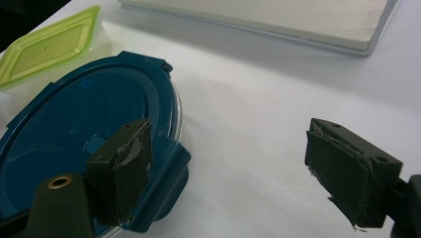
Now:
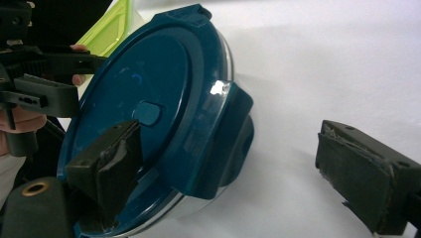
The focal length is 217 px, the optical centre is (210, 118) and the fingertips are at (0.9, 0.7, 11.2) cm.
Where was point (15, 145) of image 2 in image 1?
out of view
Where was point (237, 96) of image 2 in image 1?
[179, 154]
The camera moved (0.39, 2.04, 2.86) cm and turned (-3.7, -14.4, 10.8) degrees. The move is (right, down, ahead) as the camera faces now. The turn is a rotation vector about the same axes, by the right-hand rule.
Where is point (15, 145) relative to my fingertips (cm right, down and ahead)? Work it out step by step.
Same point in image 1: out of view, so can't triangulate
Depth: about 20.3 cm
Right of the camera: about -18.4 cm
Down from the camera: about 2.5 cm
Offset = (right, down, depth) - fingertips = (-18.4, 2.5, 20.3) - (0.9, 0.7, 11.2) = (-19.3, 1.8, 9.1) cm
Between the fingers? no
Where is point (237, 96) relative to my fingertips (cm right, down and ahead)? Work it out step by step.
Same point in image 1: (179, 154)
Lens distortion: small
Corrected for the turn = (179, 154) rotated by (3.7, 14.4, -10.8) degrees = (239, 140)
Shift in y = 140 - 96 = 44 px
Pixels from centre = 140 - 118 = 22 px
Depth = (focal length * move down - pixels from centre * move ahead) / shift = (217 * 2.04 - 22 * 2.86) / 44 = (442.68 - 62.92) / 44 = 379.76 / 44 = 8.6 cm
Right of the camera = (x - centre x) * depth / focal length = (237 - 210) * 8.6 / 217 = 1.1 cm
Down from the camera = (y - centre y) * depth / focal length = (96 - 118) * 8.6 / 217 = -0.9 cm
Offset = (right, down, depth) - fingertips = (1.1, -0.9, 8.6) - (0.9, 0.7, 11.2) = (0.2, -1.6, -2.6) cm
Between the fingers? no
